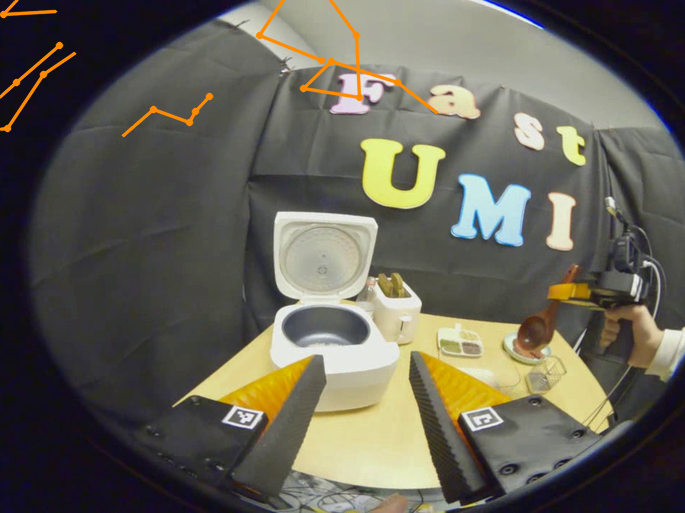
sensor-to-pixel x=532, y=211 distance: 15.9 in
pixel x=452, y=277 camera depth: 19.8 in
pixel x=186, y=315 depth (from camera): 16.4 in
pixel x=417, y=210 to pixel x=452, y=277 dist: 8.1 in
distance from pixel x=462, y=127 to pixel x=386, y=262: 16.5 in
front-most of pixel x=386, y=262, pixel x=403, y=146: pixel x=403, y=146
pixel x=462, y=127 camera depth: 15.5 in
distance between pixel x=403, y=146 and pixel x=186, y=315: 25.6 in
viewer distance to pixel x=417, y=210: 18.8 in
